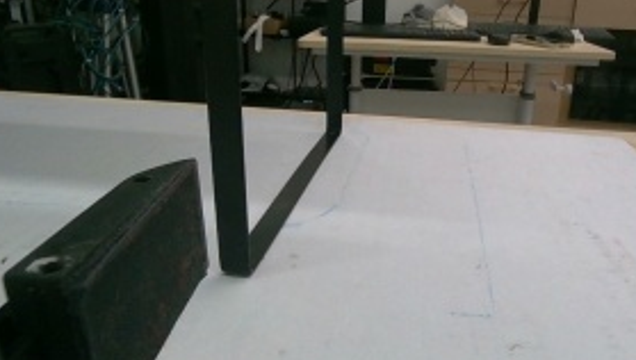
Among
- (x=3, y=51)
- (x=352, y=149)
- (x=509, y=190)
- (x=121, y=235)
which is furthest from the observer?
(x=3, y=51)

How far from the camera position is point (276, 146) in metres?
0.352

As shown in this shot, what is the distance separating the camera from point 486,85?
2.320 m

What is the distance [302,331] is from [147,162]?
0.653 ft

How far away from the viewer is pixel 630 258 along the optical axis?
209 mm

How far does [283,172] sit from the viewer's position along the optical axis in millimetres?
311

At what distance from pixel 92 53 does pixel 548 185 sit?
237.9 cm

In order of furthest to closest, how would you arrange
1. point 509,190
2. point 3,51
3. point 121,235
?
1. point 3,51
2. point 509,190
3. point 121,235

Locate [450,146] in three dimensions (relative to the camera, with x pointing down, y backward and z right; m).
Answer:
(-0.024, -0.350, 0.096)

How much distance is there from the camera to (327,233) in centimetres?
23.8

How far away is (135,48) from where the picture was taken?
2510 mm

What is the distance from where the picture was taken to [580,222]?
24.3 centimetres

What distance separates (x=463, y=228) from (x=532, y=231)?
0.110 feet

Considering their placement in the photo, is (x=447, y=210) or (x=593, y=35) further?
(x=593, y=35)

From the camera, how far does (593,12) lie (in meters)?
2.094

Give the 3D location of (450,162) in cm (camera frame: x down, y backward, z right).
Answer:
(-1.1, -32.1, 8.8)

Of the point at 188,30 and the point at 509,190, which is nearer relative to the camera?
the point at 509,190

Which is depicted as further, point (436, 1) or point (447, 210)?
point (436, 1)

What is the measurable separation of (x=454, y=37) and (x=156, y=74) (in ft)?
5.517

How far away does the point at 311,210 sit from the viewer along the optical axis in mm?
261

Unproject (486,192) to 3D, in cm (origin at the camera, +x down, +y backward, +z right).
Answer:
(0.7, -27.7, 9.7)

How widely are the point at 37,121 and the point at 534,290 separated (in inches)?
15.62

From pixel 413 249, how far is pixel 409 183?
75 mm
